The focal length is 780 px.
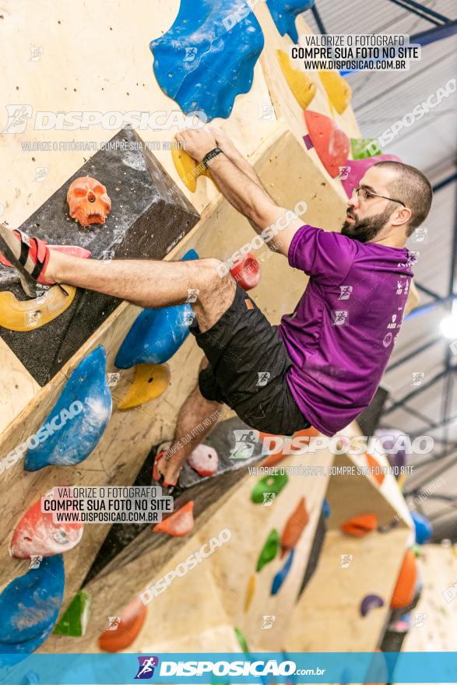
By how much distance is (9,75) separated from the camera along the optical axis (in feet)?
7.95

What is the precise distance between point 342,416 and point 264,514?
1851 millimetres

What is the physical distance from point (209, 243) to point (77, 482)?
1064 mm

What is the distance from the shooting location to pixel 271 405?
277cm

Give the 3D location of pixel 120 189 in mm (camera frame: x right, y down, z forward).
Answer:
(-357, -505, 2580)

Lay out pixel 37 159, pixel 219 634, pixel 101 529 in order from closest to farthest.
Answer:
pixel 37 159 → pixel 101 529 → pixel 219 634

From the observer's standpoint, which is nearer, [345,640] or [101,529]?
[101,529]

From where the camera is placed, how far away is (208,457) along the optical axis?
3.54 meters

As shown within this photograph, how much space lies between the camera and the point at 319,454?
5012 mm

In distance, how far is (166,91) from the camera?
2.84 meters

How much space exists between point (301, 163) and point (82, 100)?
101 cm

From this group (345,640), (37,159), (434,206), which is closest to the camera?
(37,159)

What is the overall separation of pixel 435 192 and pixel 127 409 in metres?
5.61

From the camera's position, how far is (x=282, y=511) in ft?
15.5

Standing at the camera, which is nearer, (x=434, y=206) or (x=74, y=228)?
(x=74, y=228)

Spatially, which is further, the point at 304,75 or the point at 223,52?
the point at 304,75

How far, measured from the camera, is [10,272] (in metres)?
2.31

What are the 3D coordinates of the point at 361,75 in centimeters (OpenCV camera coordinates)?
(97, -194, 568)

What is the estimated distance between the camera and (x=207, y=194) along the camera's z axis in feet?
9.48

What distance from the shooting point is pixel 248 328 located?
104 inches

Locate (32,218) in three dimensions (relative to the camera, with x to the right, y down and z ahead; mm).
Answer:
(-611, -387, 2434)

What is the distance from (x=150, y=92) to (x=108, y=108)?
21cm

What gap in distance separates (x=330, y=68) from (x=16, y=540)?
2794 millimetres
